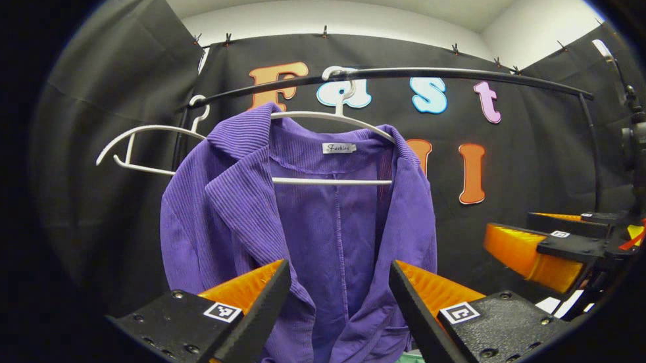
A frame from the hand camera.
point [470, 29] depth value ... 1373 mm.
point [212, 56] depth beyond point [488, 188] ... 189 mm.
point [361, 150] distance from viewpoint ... 325 mm.
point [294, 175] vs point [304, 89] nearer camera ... Point [294, 175].
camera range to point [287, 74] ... 900 mm.
